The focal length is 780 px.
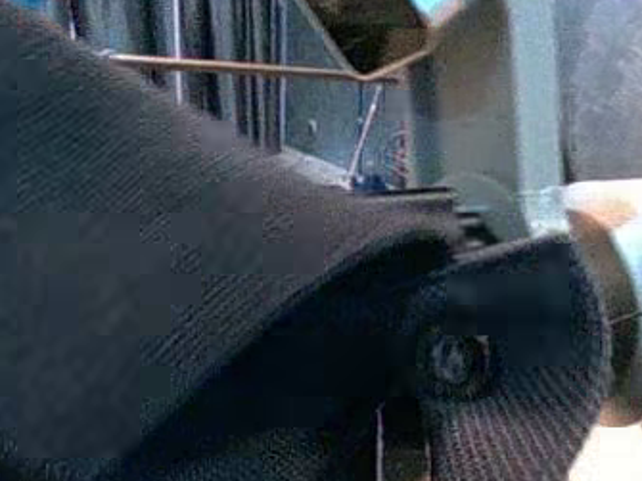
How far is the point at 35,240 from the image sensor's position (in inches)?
3.19

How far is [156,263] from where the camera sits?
82 mm

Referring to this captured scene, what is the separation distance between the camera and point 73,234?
81 mm

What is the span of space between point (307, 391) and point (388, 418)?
0.01 meters

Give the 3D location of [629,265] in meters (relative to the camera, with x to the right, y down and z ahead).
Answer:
(0.078, 0.006, 0.191)

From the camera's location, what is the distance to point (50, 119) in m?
0.09

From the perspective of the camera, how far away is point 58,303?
82 mm

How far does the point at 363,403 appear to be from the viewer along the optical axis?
0.308 ft

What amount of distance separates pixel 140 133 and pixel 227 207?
12mm

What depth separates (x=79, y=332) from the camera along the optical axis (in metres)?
0.08

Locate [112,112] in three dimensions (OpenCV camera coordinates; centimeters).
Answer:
(-2.2, -1.4, 8.7)

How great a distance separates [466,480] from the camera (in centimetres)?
7.4

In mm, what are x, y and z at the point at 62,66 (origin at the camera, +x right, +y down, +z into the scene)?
(-28, -19, 88)

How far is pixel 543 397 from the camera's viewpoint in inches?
3.06

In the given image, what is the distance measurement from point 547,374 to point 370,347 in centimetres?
2.4

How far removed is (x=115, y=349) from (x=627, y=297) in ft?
0.48
